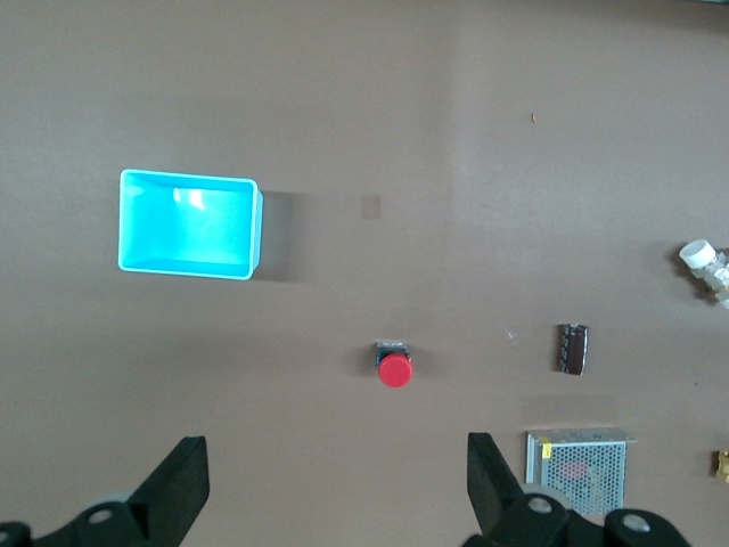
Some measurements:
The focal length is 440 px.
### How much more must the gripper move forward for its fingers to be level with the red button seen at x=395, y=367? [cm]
33.3 cm in the pointing direction.

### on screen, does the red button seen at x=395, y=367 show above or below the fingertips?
In the frame, the red button seen at x=395, y=367 is above the fingertips.

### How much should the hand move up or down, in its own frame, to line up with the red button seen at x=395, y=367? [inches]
You'd move 2.7 in down.

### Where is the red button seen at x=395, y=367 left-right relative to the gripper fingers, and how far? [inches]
From here, 1.6 in right.

